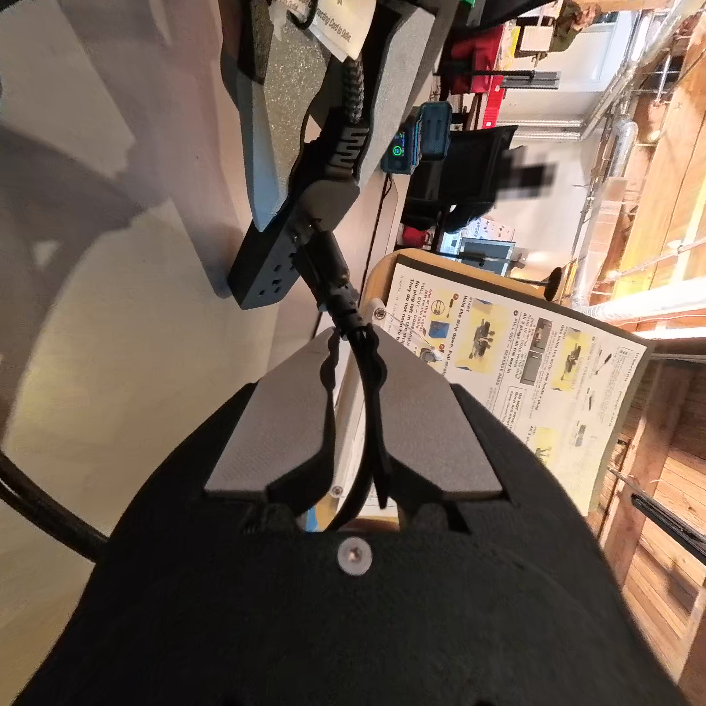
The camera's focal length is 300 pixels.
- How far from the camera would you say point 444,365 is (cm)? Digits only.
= 33.7
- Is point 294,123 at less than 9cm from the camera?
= No
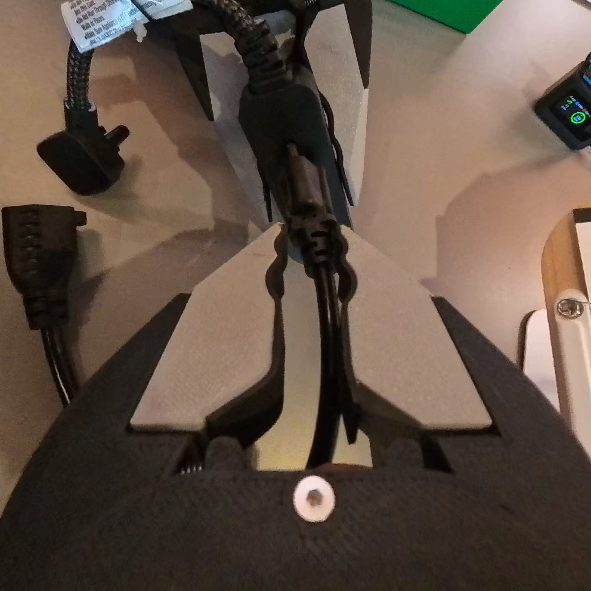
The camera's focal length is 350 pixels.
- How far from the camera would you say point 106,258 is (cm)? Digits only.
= 21.1
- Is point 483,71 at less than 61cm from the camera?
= Yes
